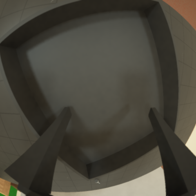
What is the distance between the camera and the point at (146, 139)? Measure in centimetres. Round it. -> 15 centimetres.
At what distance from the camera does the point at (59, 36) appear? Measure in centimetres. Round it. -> 8 centimetres.
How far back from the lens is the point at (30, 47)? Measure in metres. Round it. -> 0.08 metres.
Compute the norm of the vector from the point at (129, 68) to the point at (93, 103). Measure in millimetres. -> 61 millimetres.
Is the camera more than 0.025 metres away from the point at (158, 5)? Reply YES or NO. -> YES.
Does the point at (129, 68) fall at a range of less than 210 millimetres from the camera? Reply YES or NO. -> YES.
